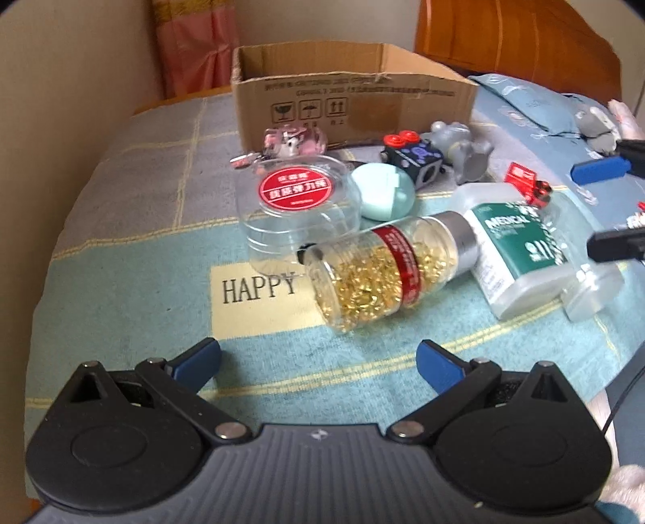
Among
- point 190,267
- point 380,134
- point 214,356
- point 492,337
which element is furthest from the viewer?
point 380,134

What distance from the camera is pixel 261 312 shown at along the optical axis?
16.9 cm

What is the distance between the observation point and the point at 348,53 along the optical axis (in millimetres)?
405

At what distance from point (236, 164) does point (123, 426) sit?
247 mm

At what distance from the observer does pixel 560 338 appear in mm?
155

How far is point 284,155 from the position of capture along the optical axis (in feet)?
0.790

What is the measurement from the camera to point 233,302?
0.173 metres

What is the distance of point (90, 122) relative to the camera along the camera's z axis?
1.106ft

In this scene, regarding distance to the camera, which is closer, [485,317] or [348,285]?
[348,285]

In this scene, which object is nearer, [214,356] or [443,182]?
[214,356]

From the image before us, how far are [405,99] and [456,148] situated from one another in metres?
0.070

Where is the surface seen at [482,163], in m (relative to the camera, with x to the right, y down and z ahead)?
(0.152, -0.099, 0.237)

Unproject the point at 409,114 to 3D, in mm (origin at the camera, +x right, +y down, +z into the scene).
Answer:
(92, -158, 267)

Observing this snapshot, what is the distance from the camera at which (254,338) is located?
0.521 feet

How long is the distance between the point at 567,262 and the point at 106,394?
9.35 inches

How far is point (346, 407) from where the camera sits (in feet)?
0.447

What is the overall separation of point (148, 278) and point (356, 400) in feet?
0.501
